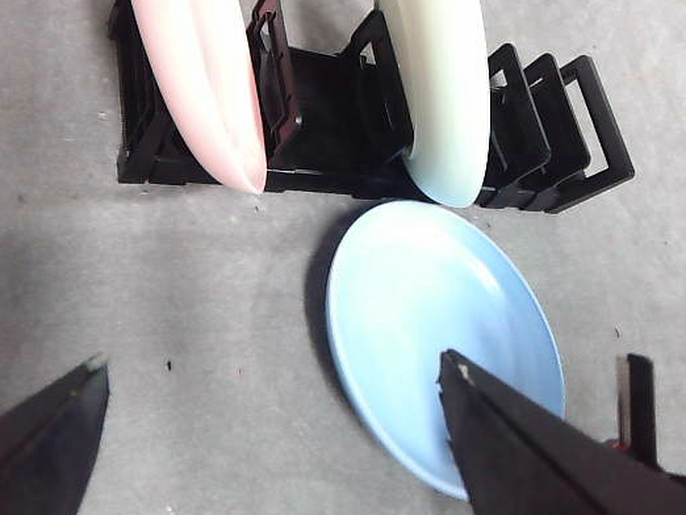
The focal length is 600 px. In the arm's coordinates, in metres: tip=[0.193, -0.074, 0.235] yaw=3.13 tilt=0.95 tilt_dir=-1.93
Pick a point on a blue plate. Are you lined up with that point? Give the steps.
Blue plate: at (442, 334)
Where the gripper would land if it went straight down: (90, 485)
Gap right in the picture ≈ 0.229 m
Gap up in the picture ≈ 0.109 m
Picture right, in the arm's axes = (cos(yaw), sin(yaw)) = (cos(3.13), sin(3.13)) = (-1.000, 0.012)
Picture up, in the arm's axes = (-sin(yaw), cos(yaw)) = (-0.012, -1.000)
Move = gap right * picture right + gap up * picture up = 0.229 * (-1.000, 0.012) + 0.109 * (-0.012, -1.000) = (-0.230, -0.106) m
Goal = tip + move = (0.193, -0.074) + (-0.230, -0.106) = (-0.037, -0.180) m
Distance to move = sqrt((-0.230)^2 + (-0.106)^2) = 0.253 m
Lined up (within 0.02 m)? 0.253 >= 0.02, so no
